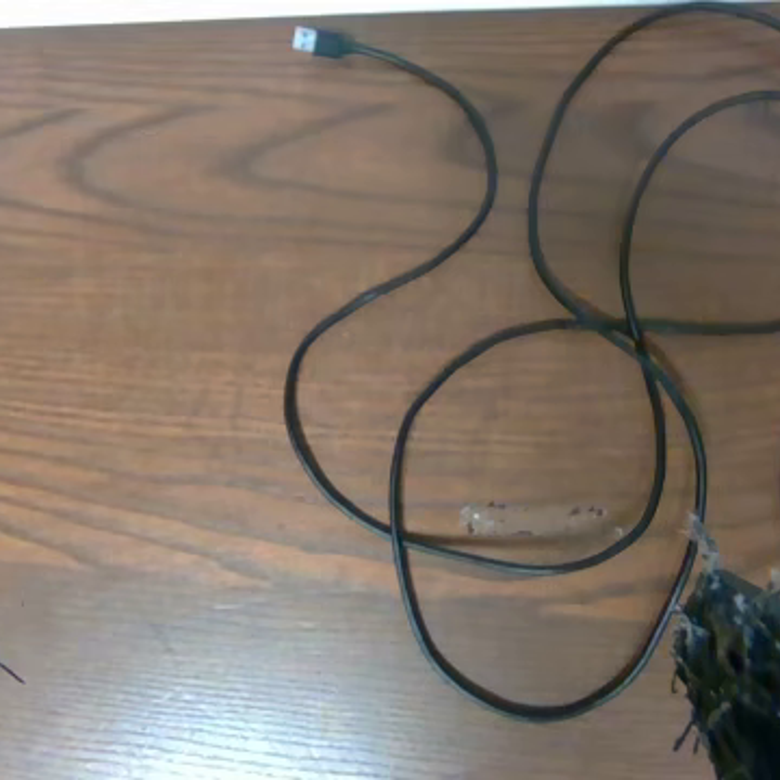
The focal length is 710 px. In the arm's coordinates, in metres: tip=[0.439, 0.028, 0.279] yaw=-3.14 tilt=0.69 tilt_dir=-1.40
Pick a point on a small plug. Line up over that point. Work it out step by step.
Small plug: pixel (317, 42)
Going straight down, the gripper lands at: (393, 588)
Offset right in the picture ≈ -0.037 m
Offset up in the picture ≈ 0.318 m
Picture right, in the arm's axes = (cos(yaw), sin(yaw)) = (cos(-3.14), sin(-3.14)) = (-1.000, -0.002)
Picture up, in the arm's axes = (-sin(yaw), cos(yaw)) = (0.002, -1.000)
Move = offset right × picture right + offset up × picture up = -0.037 × (-1.000, -0.002) + 0.318 × (0.002, -1.000) = (0.038, -0.318) m
Target = tip + move = (0.439, 0.028) + (0.038, -0.318) = (0.477, -0.290) m
Length of the move = √(0.038² + (-0.318)²) = 0.320 m
Lined up before the move (within 0.02 m)? 0.320 ≥ 0.02, so no
